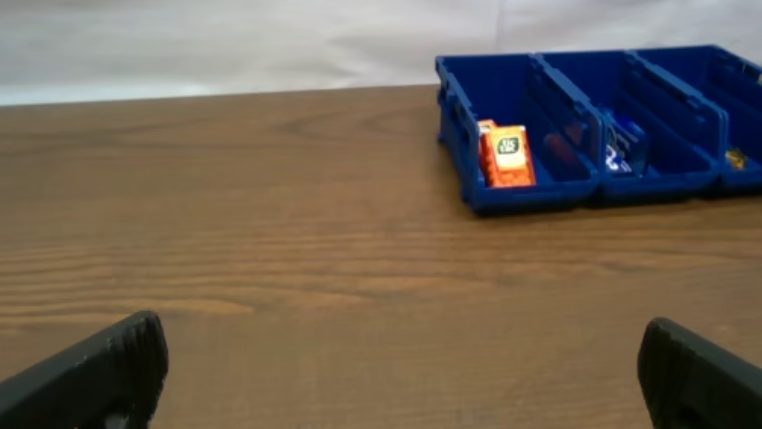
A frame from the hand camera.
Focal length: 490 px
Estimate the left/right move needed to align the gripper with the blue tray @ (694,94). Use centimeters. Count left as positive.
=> -22.7
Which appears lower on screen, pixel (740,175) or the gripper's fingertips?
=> the gripper's fingertips
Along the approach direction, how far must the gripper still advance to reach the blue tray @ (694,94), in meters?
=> 0.328
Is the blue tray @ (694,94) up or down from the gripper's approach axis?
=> down
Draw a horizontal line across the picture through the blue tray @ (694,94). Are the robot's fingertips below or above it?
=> below
